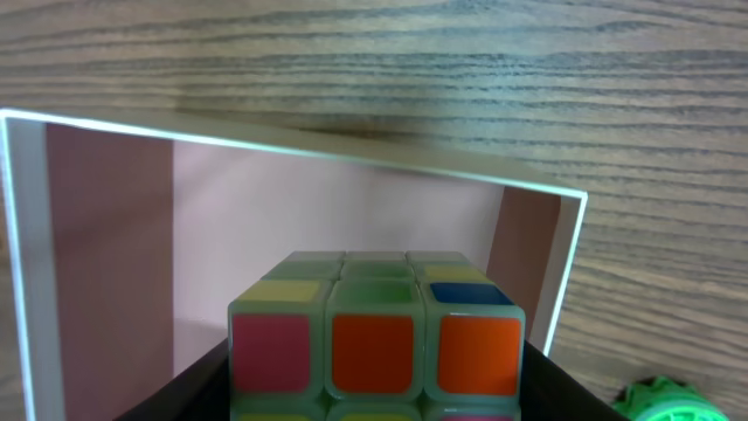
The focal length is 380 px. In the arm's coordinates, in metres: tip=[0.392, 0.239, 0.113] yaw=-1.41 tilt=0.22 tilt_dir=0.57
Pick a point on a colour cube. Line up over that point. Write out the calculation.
Colour cube: pixel (473, 317)
Where the gripper would land: (369, 348)
Gap right in the image ≈ 0.021 m
Gap up in the image ≈ 0.021 m
Image right, in the arm's axes = (cos(yaw), sin(yaw)) = (cos(-1.41), sin(-1.41)) = (0.160, -0.987)
Image up, in the arm's axes = (-sin(yaw), cos(yaw)) = (0.987, 0.160)
Move = gap right × image right + gap up × image up = 0.021 × (0.160, -0.987) + 0.021 × (0.987, 0.160) = (0.024, -0.017) m
Goal = tip + move = (0.392, 0.239) + (0.024, -0.017) = (0.416, 0.222) m
Length of the move = √(0.024² + (-0.017)²) = 0.029 m
Lined up before moving (within 0.02 m)? 0.029 ≥ 0.02, so no
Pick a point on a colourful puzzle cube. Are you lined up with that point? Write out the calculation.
Colourful puzzle cube: pixel (375, 331)
Where the gripper would land: (369, 348)
Gap right in the image ≈ 0.003 m
Gap up in the image ≈ 0.019 m
Image right, in the arm's axes = (cos(yaw), sin(yaw)) = (cos(-1.41), sin(-1.41)) = (0.160, -0.987)
Image up, in the arm's axes = (-sin(yaw), cos(yaw)) = (0.987, 0.160)
Move = gap right × image right + gap up × image up = 0.003 × (0.160, -0.987) + 0.019 × (0.987, 0.160) = (0.019, 0.000) m
Goal = tip + move = (0.392, 0.239) + (0.019, 0.000) = (0.411, 0.239) m
Length of the move = √(0.019² + 0.000²) = 0.019 m
Lined up (within 0.02 m)? 0.019 < 0.02, so yes
